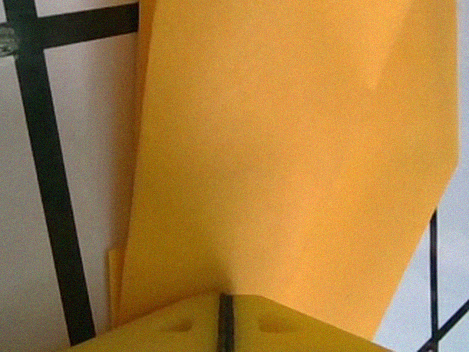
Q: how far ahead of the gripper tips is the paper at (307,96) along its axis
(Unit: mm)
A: 18 millimeters
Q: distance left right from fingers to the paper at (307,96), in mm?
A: Right: 13 millimeters
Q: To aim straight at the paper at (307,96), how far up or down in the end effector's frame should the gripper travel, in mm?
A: Up: 33 millimeters
